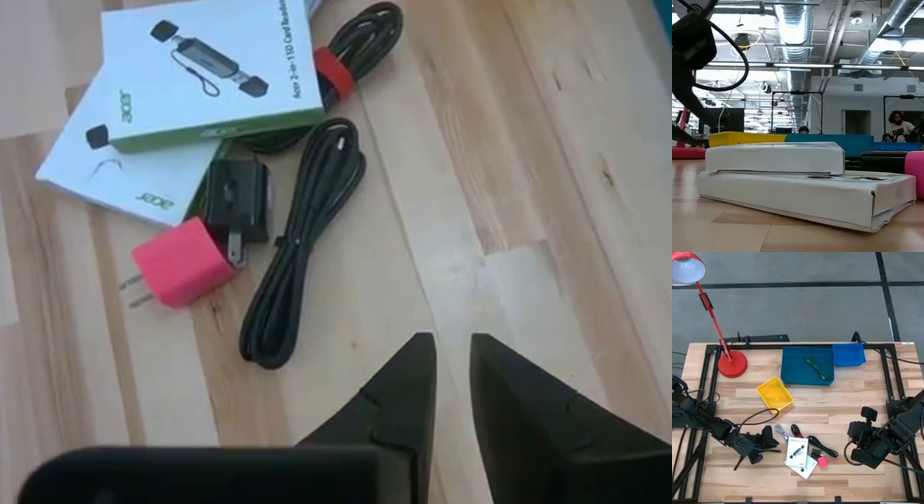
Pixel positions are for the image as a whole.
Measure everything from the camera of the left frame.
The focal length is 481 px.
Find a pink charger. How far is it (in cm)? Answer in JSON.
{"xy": [183, 266], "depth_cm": 24.6}
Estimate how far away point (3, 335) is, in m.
0.257
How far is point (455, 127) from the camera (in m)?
0.320
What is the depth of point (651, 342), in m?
0.302
